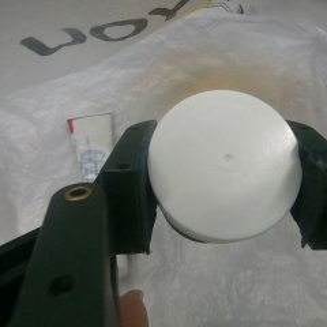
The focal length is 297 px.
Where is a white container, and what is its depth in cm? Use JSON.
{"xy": [222, 160], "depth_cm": 6.9}
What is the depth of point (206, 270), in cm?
16.5
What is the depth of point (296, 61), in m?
0.290
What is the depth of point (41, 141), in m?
0.213
